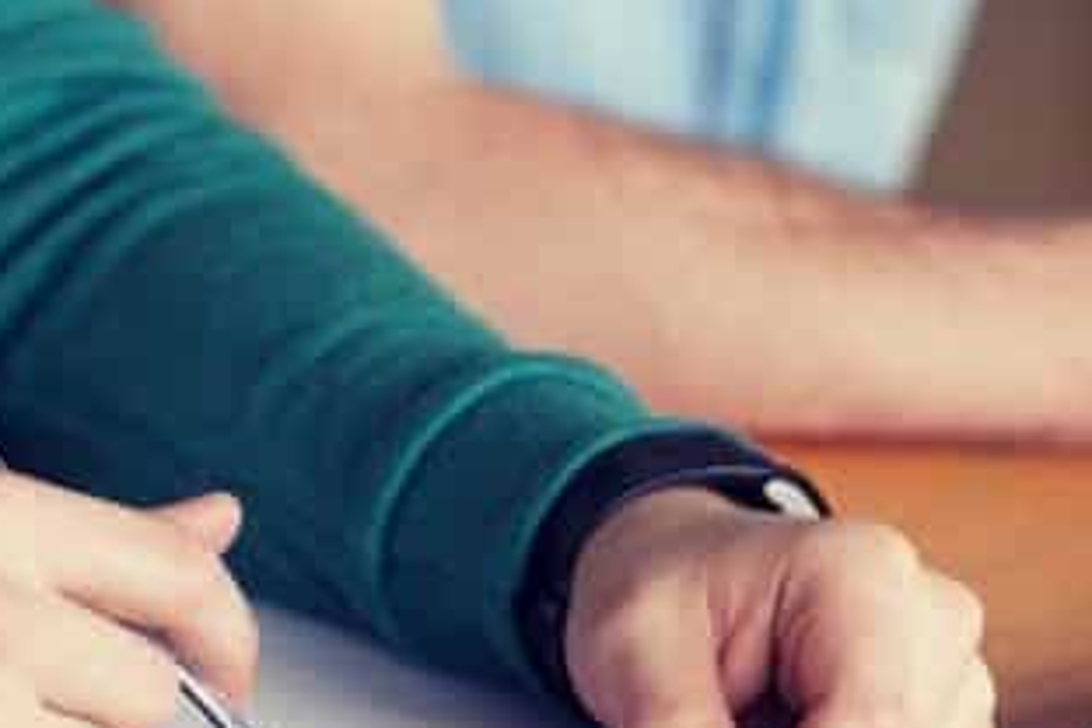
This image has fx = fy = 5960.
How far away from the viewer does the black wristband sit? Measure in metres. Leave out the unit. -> 1.128
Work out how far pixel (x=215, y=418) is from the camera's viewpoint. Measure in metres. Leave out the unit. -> 1.207
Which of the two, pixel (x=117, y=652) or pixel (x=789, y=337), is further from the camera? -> pixel (x=789, y=337)
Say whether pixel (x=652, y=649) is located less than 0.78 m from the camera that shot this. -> No.
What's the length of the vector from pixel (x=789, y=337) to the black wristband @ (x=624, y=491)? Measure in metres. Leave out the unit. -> 0.200
